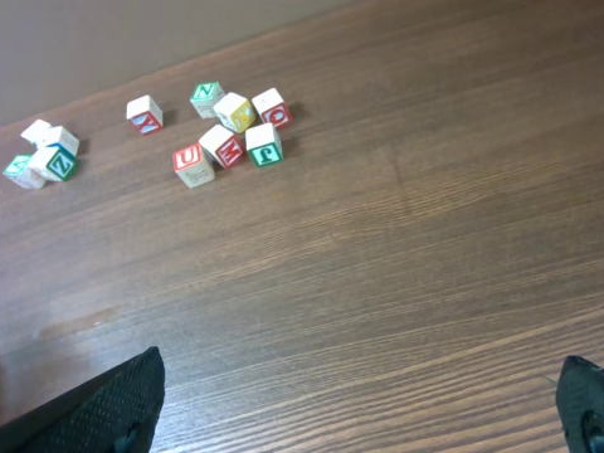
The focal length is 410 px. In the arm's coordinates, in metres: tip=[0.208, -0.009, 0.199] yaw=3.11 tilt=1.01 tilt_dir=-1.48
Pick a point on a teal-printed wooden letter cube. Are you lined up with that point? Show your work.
Teal-printed wooden letter cube: at (266, 151)
Going straight down, the gripper lands at: (419, 447)
Gap right in the image ≈ -0.141 m
Gap up in the image ≈ 0.275 m
Image right, in the arm's axes = (cos(yaw), sin(yaw)) = (cos(3.11), sin(3.11)) = (-1.000, 0.032)
Image up, in the arm's axes = (-sin(yaw), cos(yaw)) = (-0.032, -1.000)
Move = gap right × image right + gap up × image up = -0.141 × (-1.000, 0.032) + 0.275 × (-0.032, -1.000) = (0.132, -0.280) m
Target = tip + move = (0.208, -0.009) + (0.132, -0.280) = (0.340, -0.289) m
Length of the move = √(0.132² + (-0.280)²) = 0.310 m
Lined up (within 0.02 m)? 0.310 ≥ 0.02, so no
